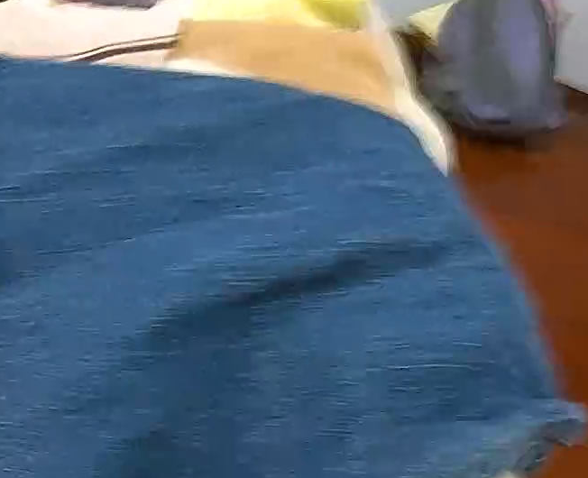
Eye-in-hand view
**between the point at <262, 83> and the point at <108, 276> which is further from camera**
The point at <262, 83> is further away.

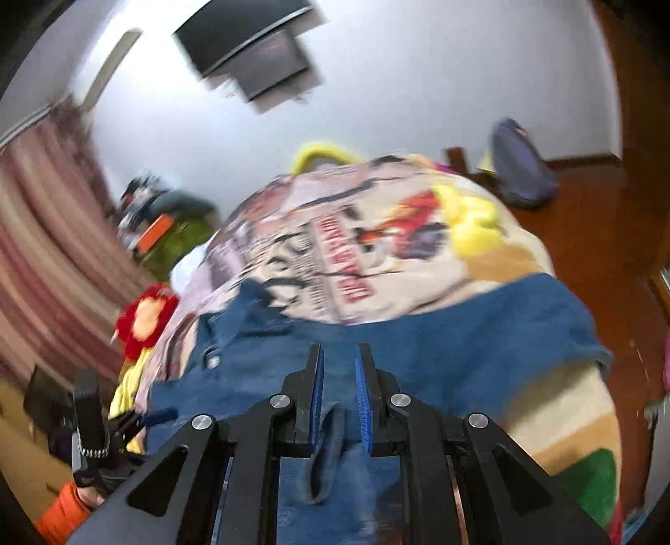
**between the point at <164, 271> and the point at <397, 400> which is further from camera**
The point at <164, 271> is further away.

